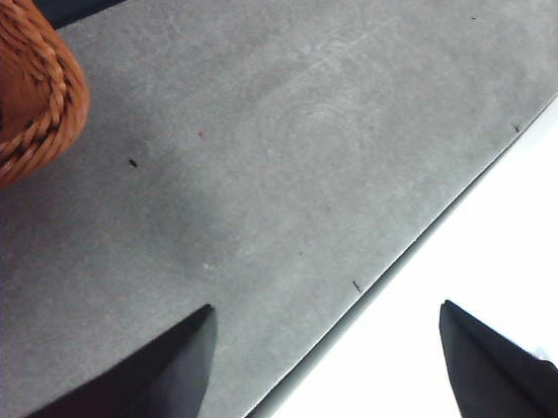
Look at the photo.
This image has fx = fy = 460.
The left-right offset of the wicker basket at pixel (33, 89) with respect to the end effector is 13.1 centimeters to the left.
